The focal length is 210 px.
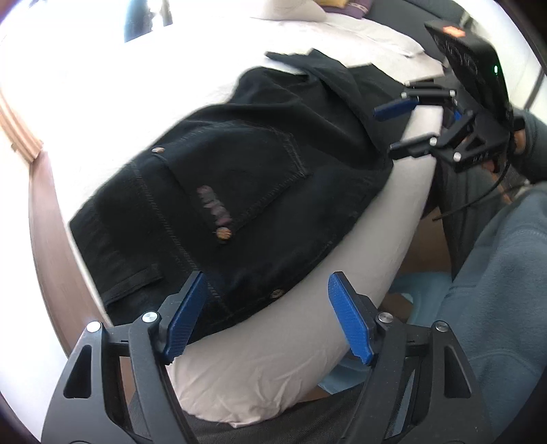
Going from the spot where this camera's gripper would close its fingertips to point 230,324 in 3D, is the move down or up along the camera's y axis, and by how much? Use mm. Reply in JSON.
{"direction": "down", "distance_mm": 44}

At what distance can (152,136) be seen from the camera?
23.0 centimetres

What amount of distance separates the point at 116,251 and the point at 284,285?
0.501 feet

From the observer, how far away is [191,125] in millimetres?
221

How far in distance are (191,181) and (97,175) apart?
16.1 cm

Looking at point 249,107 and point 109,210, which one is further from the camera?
point 249,107

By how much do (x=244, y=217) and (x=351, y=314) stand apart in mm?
127

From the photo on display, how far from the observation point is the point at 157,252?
163 millimetres

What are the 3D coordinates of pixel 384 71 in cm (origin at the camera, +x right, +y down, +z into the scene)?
(32.8, -43.5, 41.5)

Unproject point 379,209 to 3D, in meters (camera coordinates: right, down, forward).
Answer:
(0.119, -0.016, 0.204)

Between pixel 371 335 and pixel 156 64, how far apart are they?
0.70 meters

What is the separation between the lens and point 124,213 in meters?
0.16

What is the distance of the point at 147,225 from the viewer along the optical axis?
164 millimetres

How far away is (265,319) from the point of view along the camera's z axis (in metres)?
0.15

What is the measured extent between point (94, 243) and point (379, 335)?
227 millimetres

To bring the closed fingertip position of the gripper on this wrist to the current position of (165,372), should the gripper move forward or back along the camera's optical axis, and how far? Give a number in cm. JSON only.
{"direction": "back", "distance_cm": 8.1}

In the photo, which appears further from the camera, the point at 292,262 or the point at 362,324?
the point at 292,262

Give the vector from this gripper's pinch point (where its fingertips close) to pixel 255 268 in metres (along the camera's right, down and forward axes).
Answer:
(-0.010, 0.001, 0.035)

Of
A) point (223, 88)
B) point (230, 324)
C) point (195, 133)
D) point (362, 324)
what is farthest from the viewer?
point (223, 88)

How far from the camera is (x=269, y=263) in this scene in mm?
169

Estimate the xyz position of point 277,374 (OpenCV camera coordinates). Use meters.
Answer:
(0.007, 0.118, 0.134)

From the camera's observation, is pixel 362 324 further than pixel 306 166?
No

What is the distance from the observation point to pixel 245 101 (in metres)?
0.26

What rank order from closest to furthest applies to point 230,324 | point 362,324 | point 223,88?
point 362,324 < point 230,324 < point 223,88

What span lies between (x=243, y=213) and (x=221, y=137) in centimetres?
8.7

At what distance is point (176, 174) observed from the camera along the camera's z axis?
0.18m

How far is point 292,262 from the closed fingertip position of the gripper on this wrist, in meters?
0.04
